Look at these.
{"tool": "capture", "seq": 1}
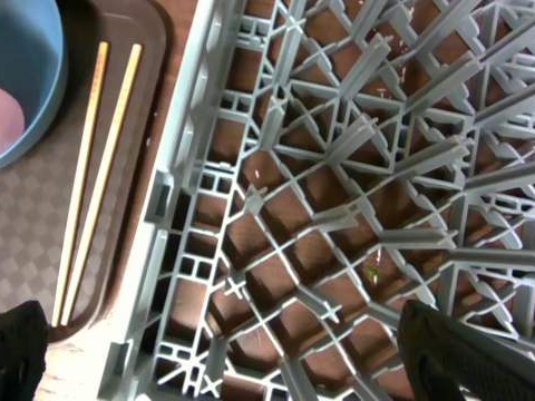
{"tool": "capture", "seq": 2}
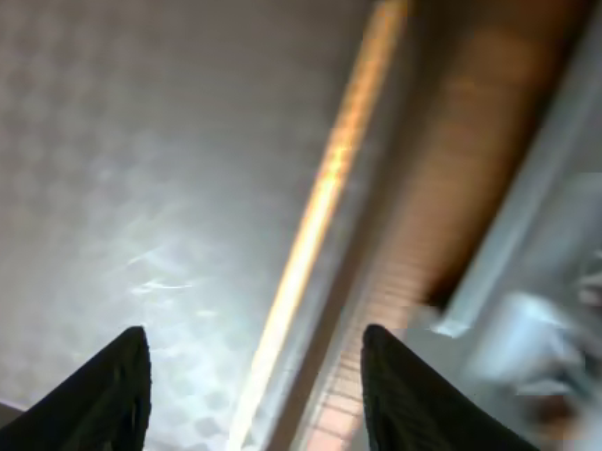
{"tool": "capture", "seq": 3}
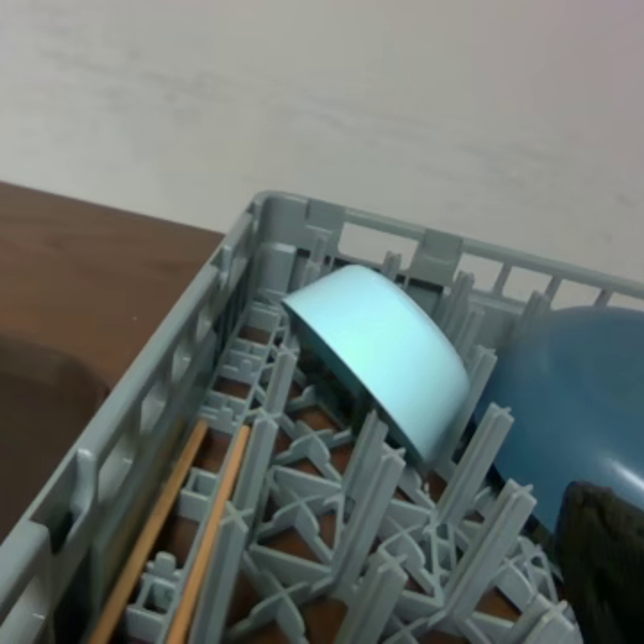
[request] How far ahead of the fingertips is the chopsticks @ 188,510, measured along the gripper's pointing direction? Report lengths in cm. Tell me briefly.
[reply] Close to 15.4 centimetres.
